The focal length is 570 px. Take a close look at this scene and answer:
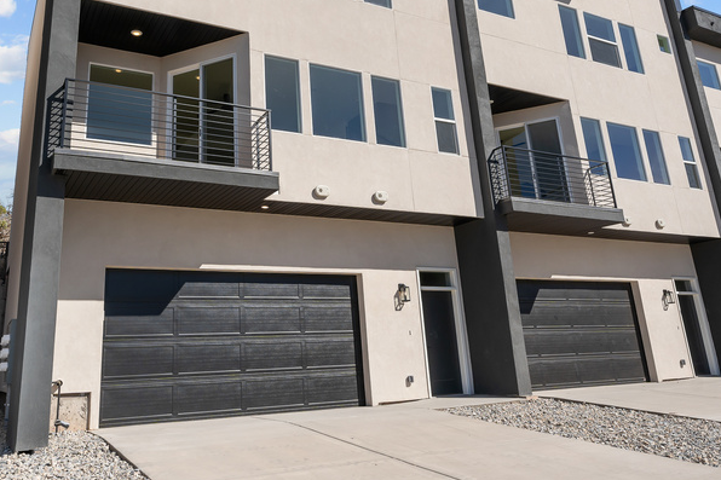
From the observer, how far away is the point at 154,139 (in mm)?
9846

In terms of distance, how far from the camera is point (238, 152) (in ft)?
32.9

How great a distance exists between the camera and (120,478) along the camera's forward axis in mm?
6067

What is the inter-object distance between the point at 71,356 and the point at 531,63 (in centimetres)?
1199

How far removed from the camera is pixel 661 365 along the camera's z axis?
15649mm

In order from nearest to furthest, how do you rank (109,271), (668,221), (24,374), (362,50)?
(24,374), (109,271), (362,50), (668,221)

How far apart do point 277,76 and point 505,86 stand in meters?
5.84

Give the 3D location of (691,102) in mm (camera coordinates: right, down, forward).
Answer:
(9553, -4101, 17450)

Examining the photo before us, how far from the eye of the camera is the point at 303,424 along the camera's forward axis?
8996 millimetres

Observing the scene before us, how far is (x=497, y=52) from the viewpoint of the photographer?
13.7 m

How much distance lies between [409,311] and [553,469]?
5.57 meters

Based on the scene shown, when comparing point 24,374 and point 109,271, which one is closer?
point 24,374

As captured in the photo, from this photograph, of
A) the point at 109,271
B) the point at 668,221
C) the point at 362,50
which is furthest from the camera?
the point at 668,221

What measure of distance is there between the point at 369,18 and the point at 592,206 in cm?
662

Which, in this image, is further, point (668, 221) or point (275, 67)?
point (668, 221)

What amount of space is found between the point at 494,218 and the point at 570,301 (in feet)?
12.2

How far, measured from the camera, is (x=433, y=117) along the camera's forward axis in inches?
485

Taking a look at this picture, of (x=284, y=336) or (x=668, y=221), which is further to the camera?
(x=668, y=221)

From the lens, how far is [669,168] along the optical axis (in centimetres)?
1627

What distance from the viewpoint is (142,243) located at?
948cm

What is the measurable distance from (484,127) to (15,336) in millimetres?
9758

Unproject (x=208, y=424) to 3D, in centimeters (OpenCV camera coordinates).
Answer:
(-239, 284, 911)

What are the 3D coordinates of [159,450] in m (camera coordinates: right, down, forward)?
(-2.52, 2.58, 7.25)
